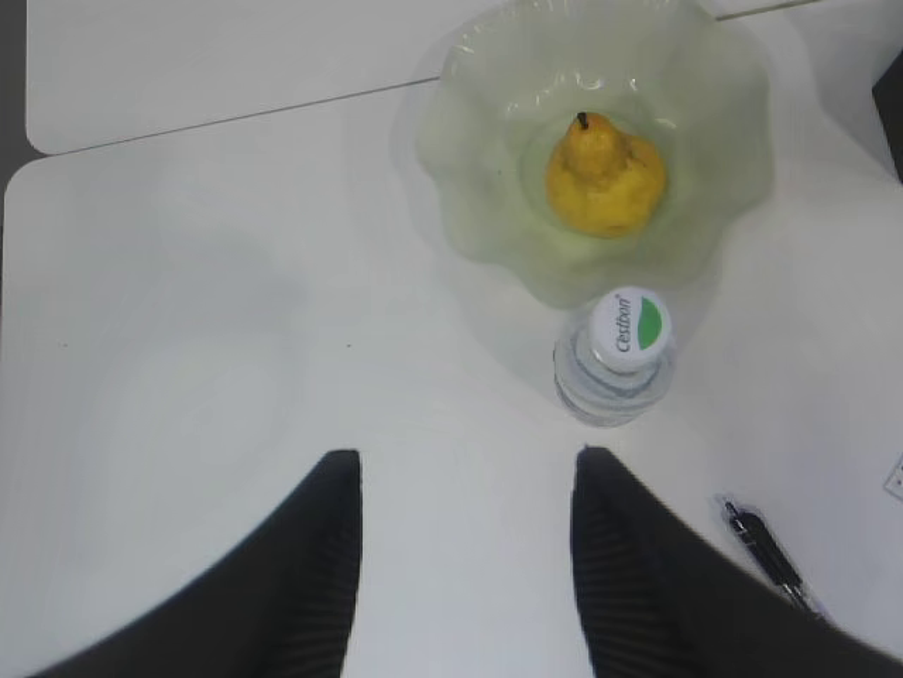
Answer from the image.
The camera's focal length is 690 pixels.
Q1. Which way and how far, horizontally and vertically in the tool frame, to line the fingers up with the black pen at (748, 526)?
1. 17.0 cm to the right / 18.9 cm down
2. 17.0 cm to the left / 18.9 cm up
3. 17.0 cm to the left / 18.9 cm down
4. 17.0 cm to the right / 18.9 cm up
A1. 1. 17.0 cm to the right / 18.9 cm down

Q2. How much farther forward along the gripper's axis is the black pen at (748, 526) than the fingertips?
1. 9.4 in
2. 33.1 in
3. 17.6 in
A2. 1. 9.4 in

